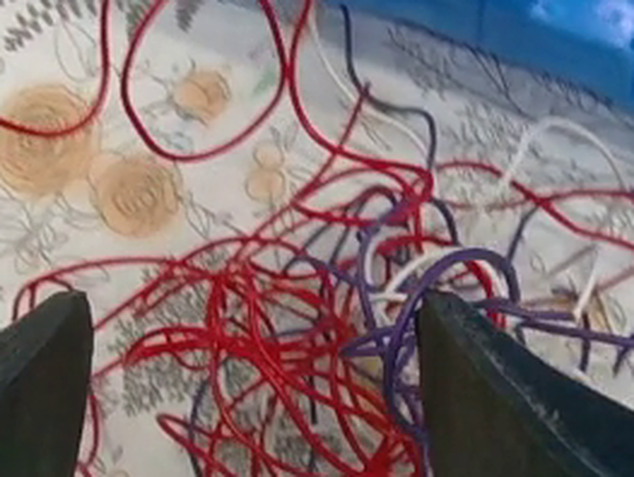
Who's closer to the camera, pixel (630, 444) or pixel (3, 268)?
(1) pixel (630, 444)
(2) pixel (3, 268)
1
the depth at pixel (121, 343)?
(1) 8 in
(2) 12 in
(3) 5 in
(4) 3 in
2
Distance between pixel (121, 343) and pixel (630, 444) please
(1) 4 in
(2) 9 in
2
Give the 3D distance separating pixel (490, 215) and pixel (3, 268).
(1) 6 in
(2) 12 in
1
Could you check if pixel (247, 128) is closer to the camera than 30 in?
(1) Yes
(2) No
1
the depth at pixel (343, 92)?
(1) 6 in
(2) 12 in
2
